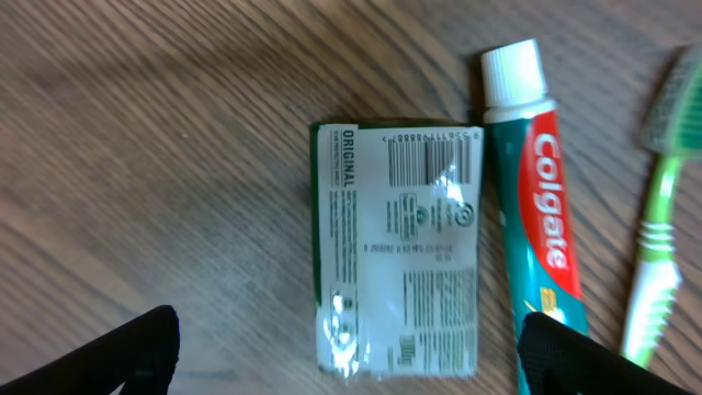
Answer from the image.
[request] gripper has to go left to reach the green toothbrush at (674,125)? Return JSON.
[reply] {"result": false}
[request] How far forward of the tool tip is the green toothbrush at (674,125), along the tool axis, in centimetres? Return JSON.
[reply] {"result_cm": 4.5}
